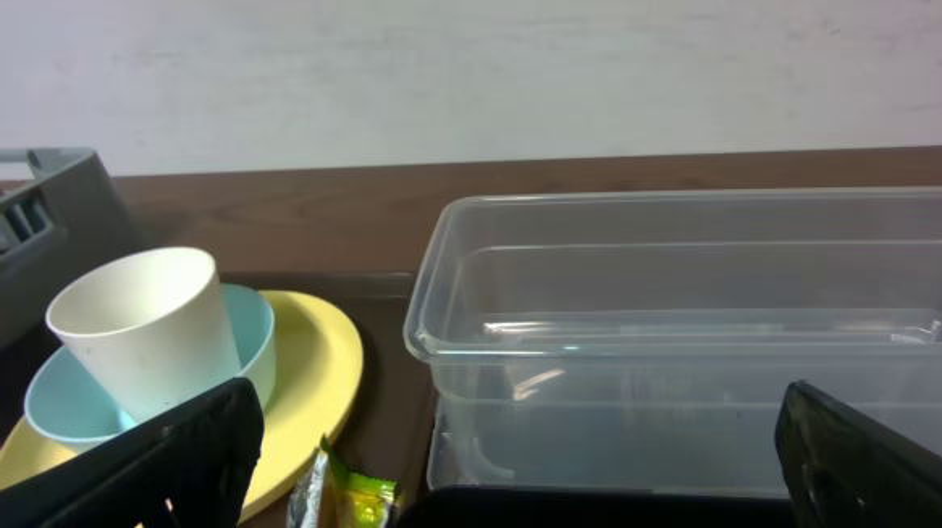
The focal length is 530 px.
Which of the image's two halves, right or left, should you print if you want the part of the yellow plate near (317, 335) out of the print?
(a) right (b) left
a
Quick one, camera's view: which side of the white cup near (109, 307) is farther from the gripper, left or right?
(a) left (b) right
a
